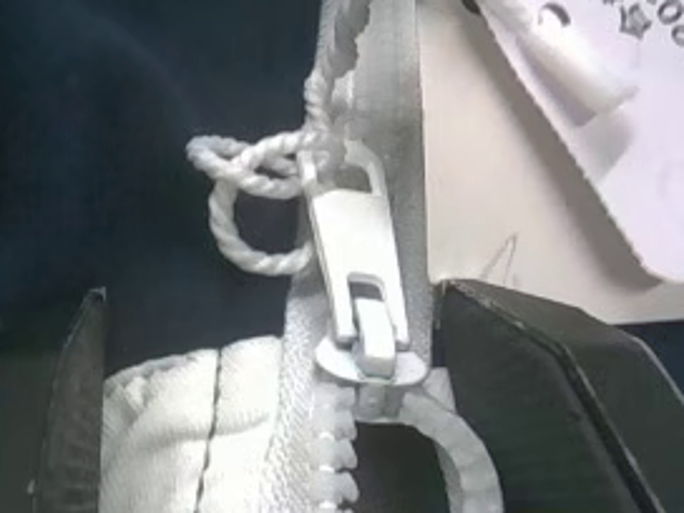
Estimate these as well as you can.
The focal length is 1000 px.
<question>Which is nearest the camera out of the spot at pixel <670, 46> and the spot at pixel <94, 308>?</question>
<answer>The spot at pixel <94, 308>.</answer>
<question>Which is nearest the camera out of the spot at pixel <667, 232> and the spot at pixel <617, 333>?</question>
<answer>The spot at pixel <617, 333>.</answer>
<question>Which is nearest the camera out of the spot at pixel <383, 240> and the spot at pixel <531, 370>?</question>
<answer>The spot at pixel <531, 370>.</answer>
<question>If you stretched a string from the spot at pixel <370, 300> straight to the spot at pixel <94, 308>, how long would it be?</question>
<answer>2.8 cm.</answer>
<question>How far away from the viewer does the spot at pixel <370, 300> sit?</question>
<answer>10.2 cm.</answer>
